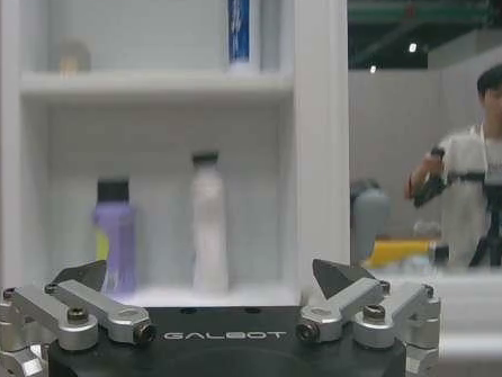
To pick up the white bottle @ (209, 223), how wide is it across? A rough figure will do.
0.03 m.

How long is the white bottle @ (209, 223) at its longest point? A rough figure will do.
0.14 m.

Depth of the purple bottle @ (114, 234) from the viewer? A rough figure will do.
0.45 m.

